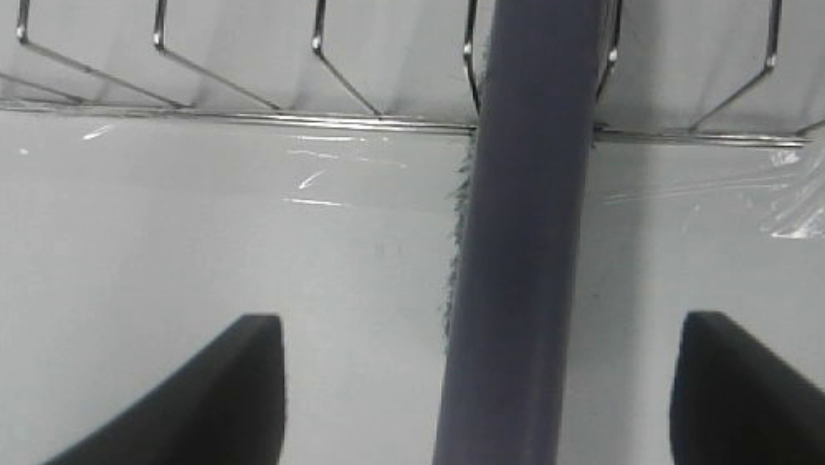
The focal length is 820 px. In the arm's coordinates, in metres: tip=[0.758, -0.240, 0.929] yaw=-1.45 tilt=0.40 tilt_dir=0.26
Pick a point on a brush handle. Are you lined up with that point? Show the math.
Brush handle: at (526, 222)
Where the gripper would land: (490, 297)
Gap right in the image: about 0.008 m
Gap up in the image: about 0.018 m
Image right, in the arm's axes = (cos(yaw), sin(yaw)) = (cos(-1.45), sin(-1.45)) = (0.121, -0.993)
Image up, in the arm's axes = (-sin(yaw), cos(yaw)) = (0.993, 0.121)
Move = gap right * image right + gap up * image up = 0.008 * (0.121, -0.993) + 0.018 * (0.993, 0.121) = (0.019, -0.006) m
Target = tip + move = (0.758, -0.240) + (0.019, -0.006) = (0.777, -0.246) m
Distance to move = sqrt(0.019^2 + (-0.006)^2) = 0.01992 m
Lined up (within 0.02 m)? 0.01992 < 0.02, so yes
